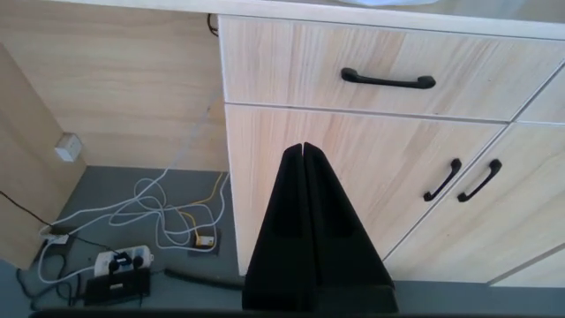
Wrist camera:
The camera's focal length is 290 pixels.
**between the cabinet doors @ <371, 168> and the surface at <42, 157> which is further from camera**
The surface at <42, 157>

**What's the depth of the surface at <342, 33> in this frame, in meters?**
Roughly 0.322 meters

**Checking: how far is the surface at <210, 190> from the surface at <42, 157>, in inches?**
Roughly 23.1 inches

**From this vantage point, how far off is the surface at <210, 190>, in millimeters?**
Roughly 1238 millimeters

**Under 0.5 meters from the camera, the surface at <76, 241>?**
No

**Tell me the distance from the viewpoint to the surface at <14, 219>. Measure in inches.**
Roughly 36.4 inches

